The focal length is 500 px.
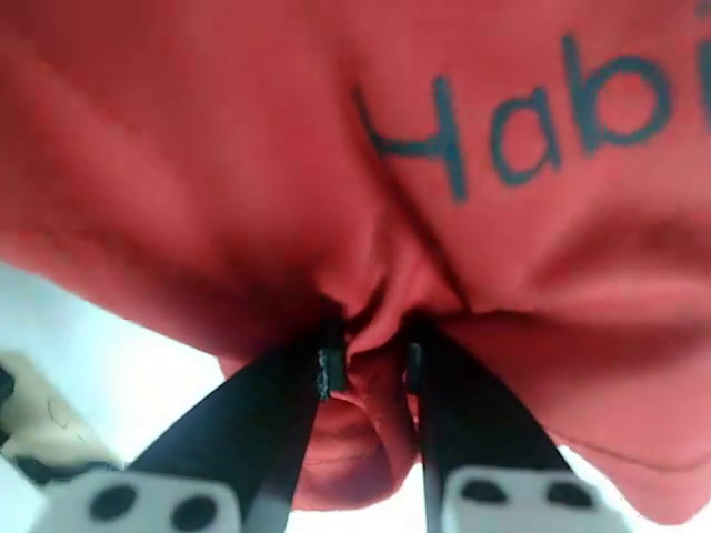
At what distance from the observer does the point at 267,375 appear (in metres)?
0.11

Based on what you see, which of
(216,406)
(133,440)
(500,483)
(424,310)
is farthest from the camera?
(133,440)

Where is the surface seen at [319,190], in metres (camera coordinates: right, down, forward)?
(-0.007, -0.015, 0.111)

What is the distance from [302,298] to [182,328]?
0.104 ft

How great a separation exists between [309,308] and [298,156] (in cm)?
4.0

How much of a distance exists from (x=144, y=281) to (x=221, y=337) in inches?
0.91

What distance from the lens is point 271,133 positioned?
0.347ft

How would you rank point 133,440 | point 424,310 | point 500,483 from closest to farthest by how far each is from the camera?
point 500,483 < point 424,310 < point 133,440

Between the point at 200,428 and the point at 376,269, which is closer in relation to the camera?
the point at 200,428

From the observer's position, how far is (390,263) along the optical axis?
11.8 cm

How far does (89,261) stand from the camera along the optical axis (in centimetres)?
12.2

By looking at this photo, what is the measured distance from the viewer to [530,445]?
87 millimetres

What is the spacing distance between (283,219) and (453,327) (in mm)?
49

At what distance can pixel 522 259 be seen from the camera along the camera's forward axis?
11.2 centimetres

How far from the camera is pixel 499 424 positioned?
9.2 cm

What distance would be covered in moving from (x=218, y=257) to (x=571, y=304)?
0.274ft

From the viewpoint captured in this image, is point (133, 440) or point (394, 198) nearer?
point (394, 198)

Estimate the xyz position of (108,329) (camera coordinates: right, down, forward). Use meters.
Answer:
(-0.065, 0.019, 0.137)

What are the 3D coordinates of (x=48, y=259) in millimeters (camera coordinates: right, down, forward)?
(-72, 0, 122)

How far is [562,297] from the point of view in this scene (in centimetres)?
11.5

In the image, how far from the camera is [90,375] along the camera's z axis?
147 millimetres

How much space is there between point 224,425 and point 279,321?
3.9cm

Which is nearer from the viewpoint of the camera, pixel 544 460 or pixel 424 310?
pixel 544 460
